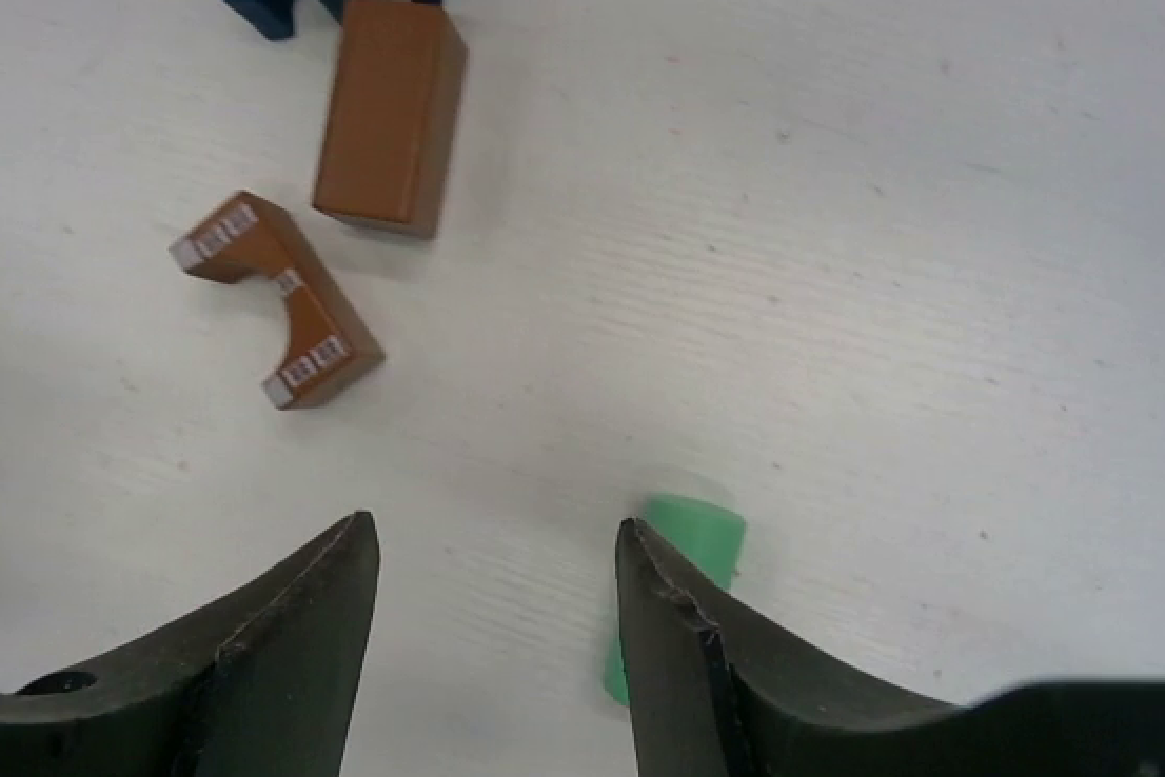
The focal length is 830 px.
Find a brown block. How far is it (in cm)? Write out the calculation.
Position in the image: (405, 55)
Edge pixels: (373, 225), (411, 3)
Apparent size = sqrt((411 - 373)^2 + (225 - 3)^2) = 225 px
True size ≈ 6.1 cm
Distance from the camera = focal length * true size / apparent size = 830 * 6.1 / 225 = 22.5 cm
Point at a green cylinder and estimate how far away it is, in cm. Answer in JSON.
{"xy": [700, 529], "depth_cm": 23.2}
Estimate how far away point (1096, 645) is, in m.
0.24
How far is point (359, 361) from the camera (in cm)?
24.6
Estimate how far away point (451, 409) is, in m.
0.26
